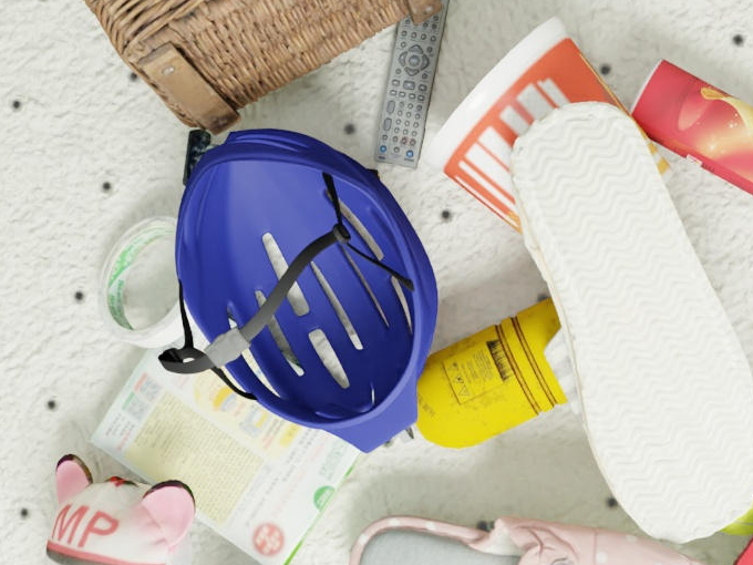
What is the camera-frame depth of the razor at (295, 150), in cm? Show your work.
Edges: (183, 173), (377, 171)
Actual size across the view ~ 13.8 cm
Apparent size = sqrt((377 - 183)**2 + (173 - 171)**2) = 194 px
Focal length ~ 1020 px
Depth = focal length * actual size / apparent size = 1020 * 13.8 / 194 = 72.6 cm
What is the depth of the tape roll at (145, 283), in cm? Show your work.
Edges: (144, 218), (152, 349)
Actual size across the view ~ 9.2 cm
Apparent size = sqrt((152 - 144)**2 + (349 - 218)**2) = 131 px
Depth = focal length * actual size / apparent size = 1020 * 9.2 / 131 = 71.6 cm
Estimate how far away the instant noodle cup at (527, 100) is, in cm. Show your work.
Edges: (560, 19), (432, 166)
Actual size across the view ~ 12.7 cm
Apparent size = sqrt((560 - 432)**2 + (166 - 19)**2) = 195 px
Depth = focal length * actual size / apparent size = 1020 * 12.7 / 195 = 66.4 cm
